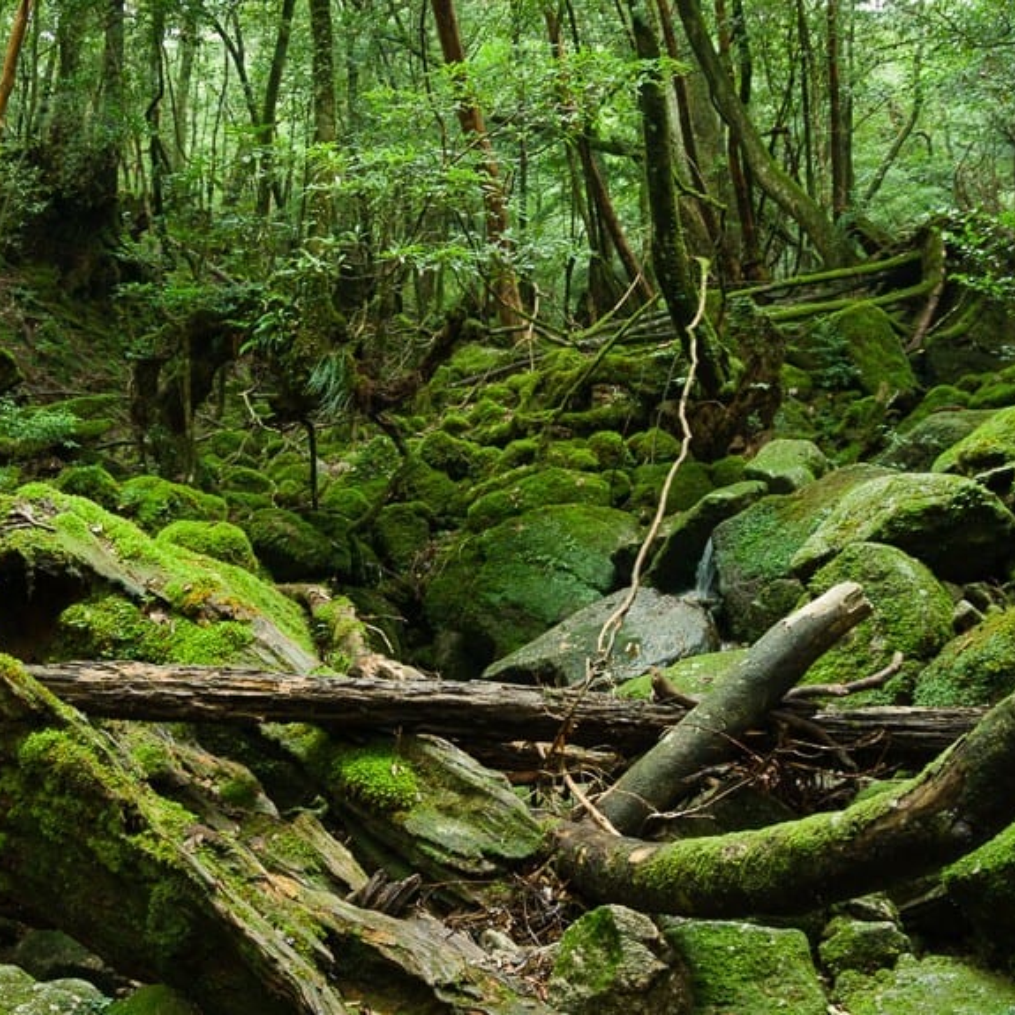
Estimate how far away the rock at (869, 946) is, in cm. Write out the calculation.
Endpoints: (816, 949), (910, 943)
Real span ≈ 34.4 cm
Span in the image = √((910 - 816)² + (949 - 943)²) = 94 px
Focal length ≈ 1090 px
Depth = focal length · real span / span in the image = 1090 · 34.4 / 94 = 398.9 cm
